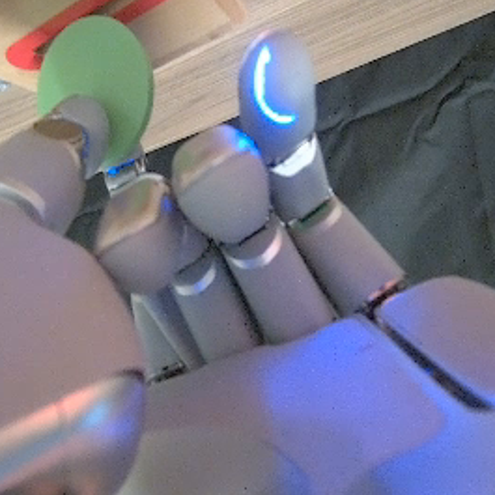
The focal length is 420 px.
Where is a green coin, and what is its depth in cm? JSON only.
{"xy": [94, 62], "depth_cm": 12.0}
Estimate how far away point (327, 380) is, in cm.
7.0
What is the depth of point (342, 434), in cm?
6.2
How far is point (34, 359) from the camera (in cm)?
4.9
